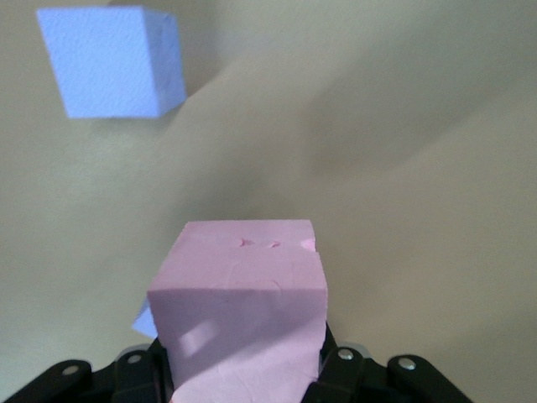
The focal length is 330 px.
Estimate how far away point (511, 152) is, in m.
0.267
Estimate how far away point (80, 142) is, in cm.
27.1
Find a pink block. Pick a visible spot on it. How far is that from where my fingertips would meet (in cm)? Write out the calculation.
Where the fingertips would meet: at (249, 321), depth ~ 16.4 cm
Pink block: at (237, 294), depth ~ 11.4 cm
Ahead = object depth - fingertip depth = 11.4 - 16.4 = -5.0 cm
Right of the fingertips ~ -0.1 cm
Down from the fingertips ~ -2.8 cm
Total distance = sqrt(ahead**2 + right**2 + down**2) = sqrt((-5.0)**2 + (-0.1)**2 + (-2.8)**2) = 5.7 cm
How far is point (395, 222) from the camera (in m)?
0.300
